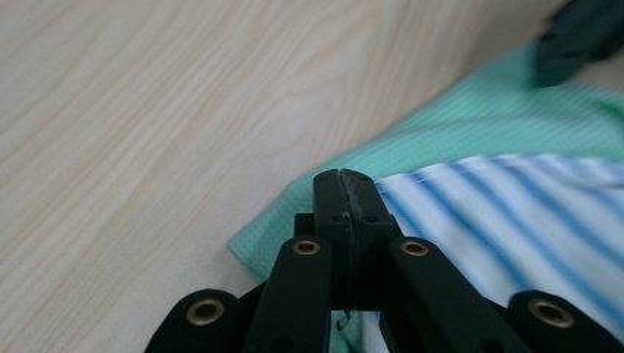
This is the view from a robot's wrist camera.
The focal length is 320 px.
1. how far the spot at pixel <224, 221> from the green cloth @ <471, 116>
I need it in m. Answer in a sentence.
A straight line from the spot at pixel <224, 221> to the green cloth @ <471, 116> would be 0.120 metres long.
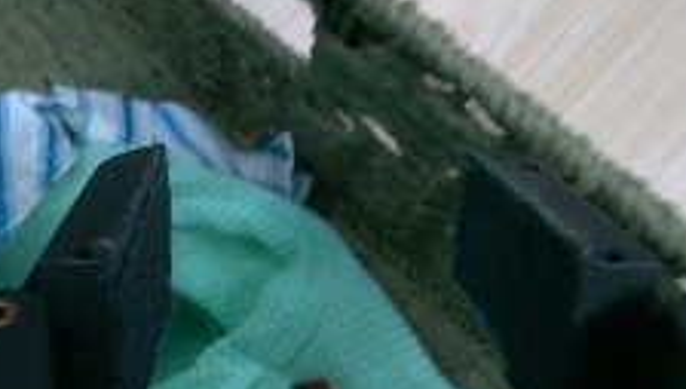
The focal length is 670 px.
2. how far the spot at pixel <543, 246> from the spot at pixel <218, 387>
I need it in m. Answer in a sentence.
A straight line from the spot at pixel <543, 246> to the spot at pixel <218, 387> would be 0.113 metres long.
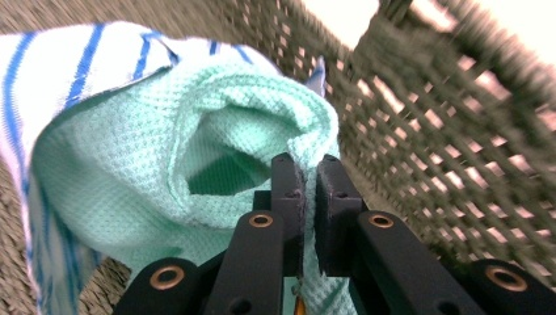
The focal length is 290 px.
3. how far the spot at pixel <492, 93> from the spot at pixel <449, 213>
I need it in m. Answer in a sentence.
A straight line from the spot at pixel <492, 93> to the spot at pixel <449, 213> would be 0.075 metres long.
